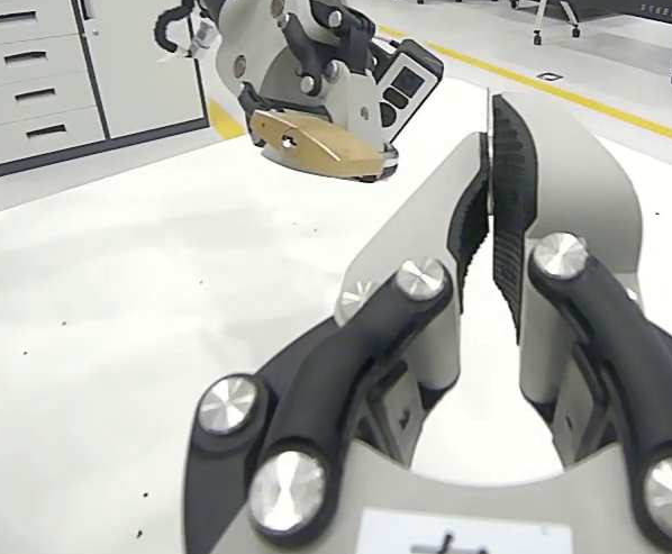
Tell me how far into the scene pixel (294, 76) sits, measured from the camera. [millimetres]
260 millimetres
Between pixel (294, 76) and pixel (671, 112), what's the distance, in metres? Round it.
2.75 metres
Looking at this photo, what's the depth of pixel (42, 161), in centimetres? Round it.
258 centimetres
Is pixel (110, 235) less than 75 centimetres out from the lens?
Yep
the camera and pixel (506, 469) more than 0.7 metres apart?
Nope
